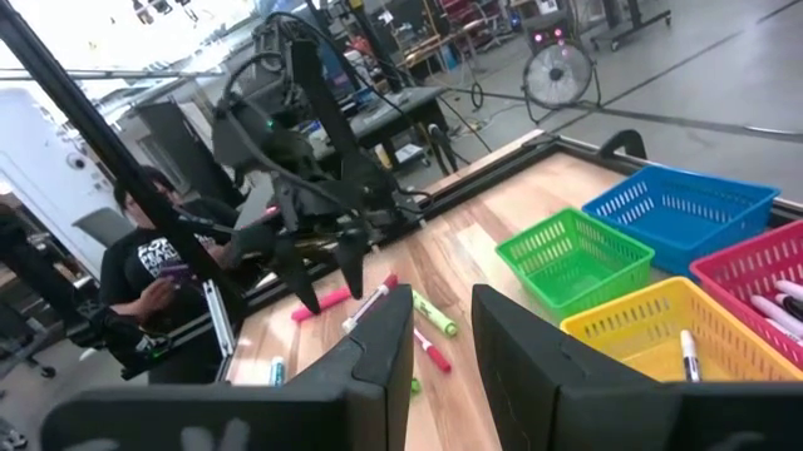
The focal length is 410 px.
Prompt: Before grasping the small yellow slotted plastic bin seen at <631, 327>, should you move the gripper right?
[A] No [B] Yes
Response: [B]

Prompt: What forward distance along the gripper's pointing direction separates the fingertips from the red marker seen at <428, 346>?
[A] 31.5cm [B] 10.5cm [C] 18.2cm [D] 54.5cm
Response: [A]

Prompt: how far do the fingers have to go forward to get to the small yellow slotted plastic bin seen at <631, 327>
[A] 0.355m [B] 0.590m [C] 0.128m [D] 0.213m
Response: [D]

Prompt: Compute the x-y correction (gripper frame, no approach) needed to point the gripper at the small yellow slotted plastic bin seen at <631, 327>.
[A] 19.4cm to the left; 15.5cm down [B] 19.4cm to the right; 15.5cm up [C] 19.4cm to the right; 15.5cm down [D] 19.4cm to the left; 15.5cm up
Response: [C]

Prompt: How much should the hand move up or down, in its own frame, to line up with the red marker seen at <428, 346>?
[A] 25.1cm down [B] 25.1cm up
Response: [A]

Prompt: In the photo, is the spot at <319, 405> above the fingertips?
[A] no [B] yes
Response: [A]

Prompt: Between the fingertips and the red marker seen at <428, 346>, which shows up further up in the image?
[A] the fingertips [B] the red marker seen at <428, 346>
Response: [A]

